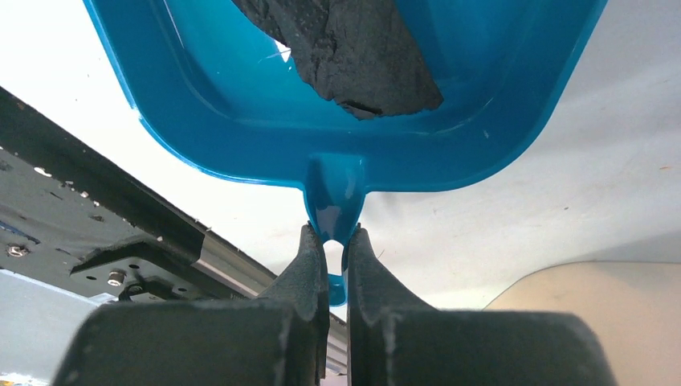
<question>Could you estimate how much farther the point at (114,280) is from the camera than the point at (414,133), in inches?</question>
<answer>4.5</answer>
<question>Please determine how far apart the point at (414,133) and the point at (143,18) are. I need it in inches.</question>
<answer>3.6</answer>
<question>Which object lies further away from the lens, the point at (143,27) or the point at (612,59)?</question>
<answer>point at (612,59)</answer>
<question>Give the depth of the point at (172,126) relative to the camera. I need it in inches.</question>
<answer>4.1</answer>
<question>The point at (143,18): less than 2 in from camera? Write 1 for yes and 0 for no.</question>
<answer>0</answer>
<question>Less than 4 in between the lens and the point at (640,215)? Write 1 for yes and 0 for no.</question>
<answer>0</answer>
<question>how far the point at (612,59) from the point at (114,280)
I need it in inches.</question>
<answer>11.8</answer>
